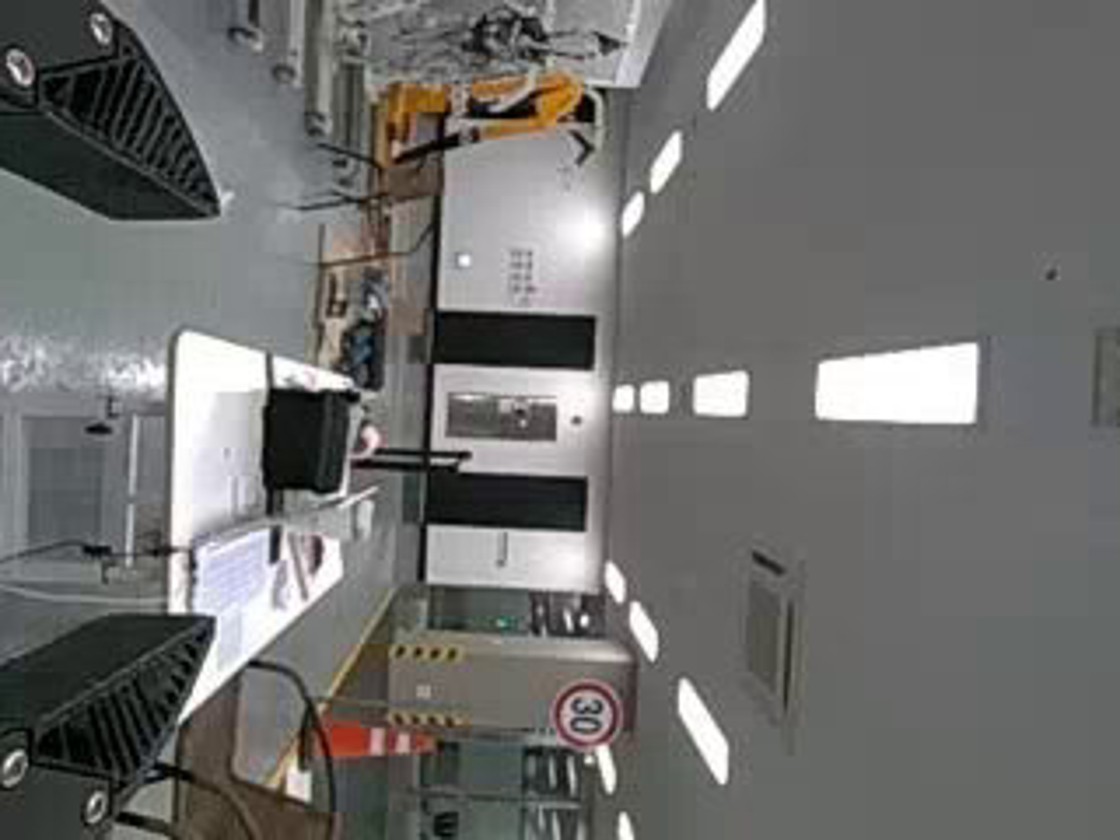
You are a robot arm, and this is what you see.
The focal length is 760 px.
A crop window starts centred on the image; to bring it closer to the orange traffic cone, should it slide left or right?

left

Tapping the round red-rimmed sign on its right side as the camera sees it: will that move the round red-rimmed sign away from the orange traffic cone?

no

